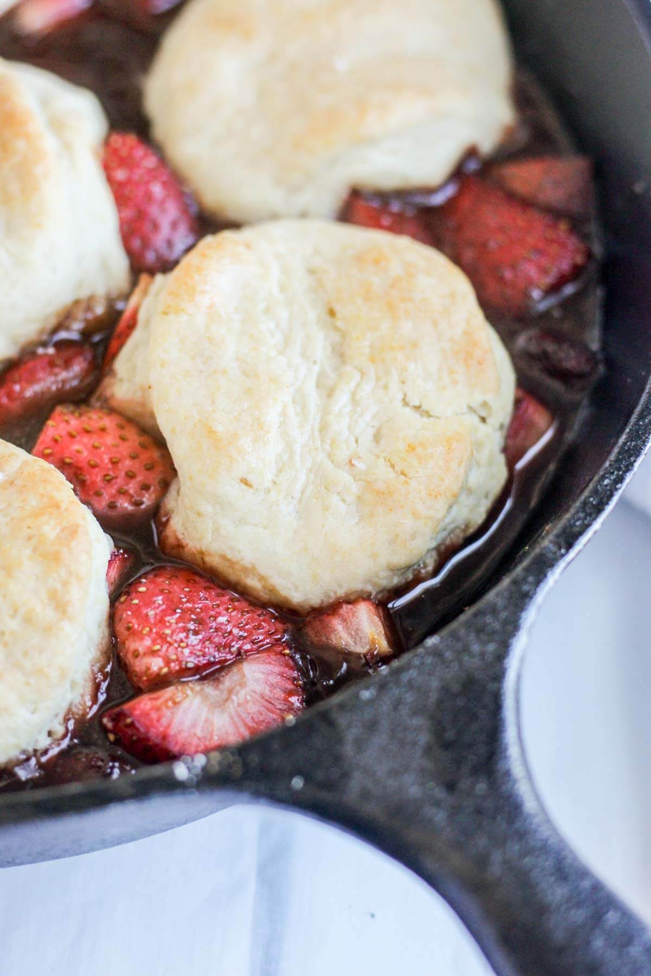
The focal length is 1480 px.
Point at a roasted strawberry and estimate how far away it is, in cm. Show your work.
Pixel: (209, 708)
Edges: (109, 740), (299, 681)
Span in the image = √((299 − 109)² + (740 − 681)²) = 199 px
Real span ≈ 3.2 cm
Depth = focal length × real span ÷ span in the image = 1480 × 3.2 ÷ 199 = 23.8 cm
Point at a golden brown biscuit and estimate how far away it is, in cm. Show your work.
Pixel: (319, 408)
Edges: (202, 241), (427, 566)
Span in the image = √((427 − 202)² + (566 − 241)²) = 395 px
Real span ≈ 6.9 cm
Depth = focal length × real span ÷ span in the image = 1480 × 6.9 ÷ 395 = 25.9 cm
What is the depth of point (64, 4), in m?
0.33
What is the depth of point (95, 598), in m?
0.24
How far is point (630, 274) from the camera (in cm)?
30.0
